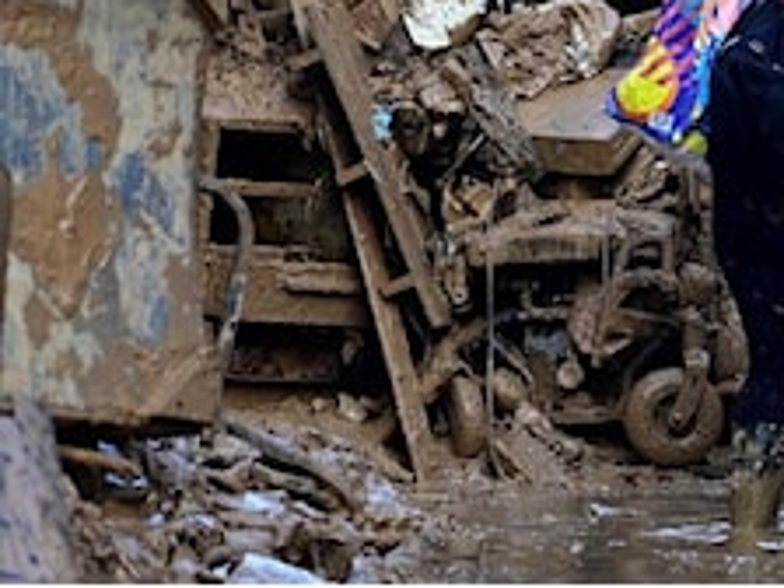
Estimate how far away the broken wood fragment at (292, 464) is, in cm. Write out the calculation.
Endpoints: (222, 418), (362, 503)
Physical size ≈ 39.4 cm
Size in pixels = √((362 − 222)² + (503 − 418)²) = 164 px
Focal length ≈ 6550 px
Distance from the camera = focal length × physical size ÷ size in pixels = 6550 × 39.4 ÷ 164 = 1573.6 cm
